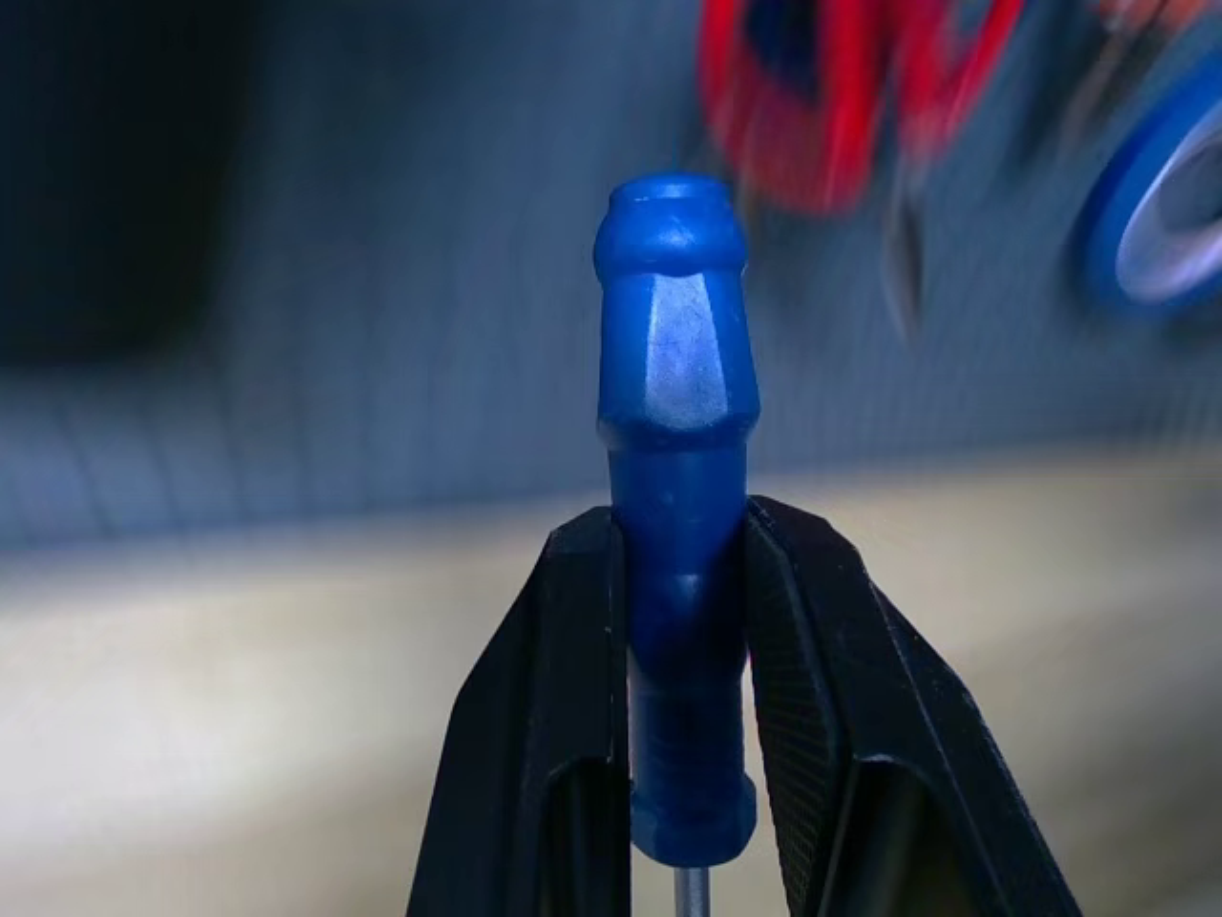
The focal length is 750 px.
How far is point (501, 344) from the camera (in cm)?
29.6
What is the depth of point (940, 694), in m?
0.066
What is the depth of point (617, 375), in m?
0.093
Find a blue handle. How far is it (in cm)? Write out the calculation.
Position in the image: (676, 381)
Edge pixels: (671, 176), (694, 865)
Size in the image = sqrt((694 - 671)^2 + (865 - 176)^2) = 689 px
Real size ≈ 9.0 cm
Depth = focal length * real size / size in the image = 750 * 9.0 / 689 = 9.8 cm
